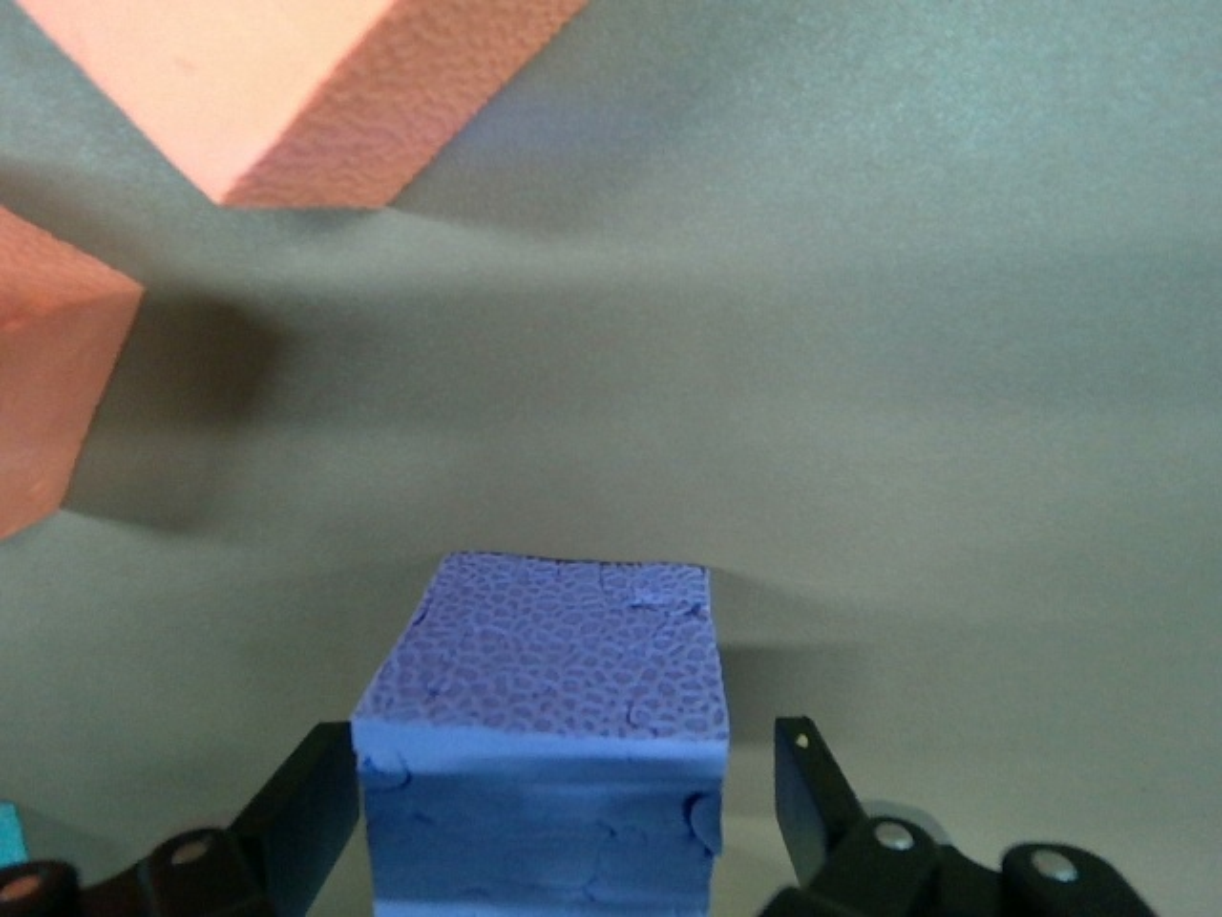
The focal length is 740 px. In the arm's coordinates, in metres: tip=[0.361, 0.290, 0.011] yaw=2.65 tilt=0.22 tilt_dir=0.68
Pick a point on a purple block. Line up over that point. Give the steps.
Purple block: at (541, 726)
Spot straight below the gripper: (566, 730)
Offset right in the picture: about 0.003 m
Offset up in the picture: about 0.032 m
Picture right, in the arm's axes = (cos(yaw), sin(yaw)) = (cos(2.65), sin(2.65)) = (-0.882, 0.472)
Picture up, in the arm's axes = (-sin(yaw), cos(yaw)) = (-0.472, -0.882)
Move = offset right * picture right + offset up * picture up = 0.003 * (-0.882, 0.472) + 0.032 * (-0.472, -0.882) = (-0.018, -0.027) m
New position = tip + move = (0.361, 0.290) + (-0.018, -0.027) = (0.343, 0.263) m
Length of the move = sqrt((-0.018)^2 + (-0.027)^2) = 0.032 m
Lined up to begin with (within 0.02 m)? 0.032 >= 0.02, so no
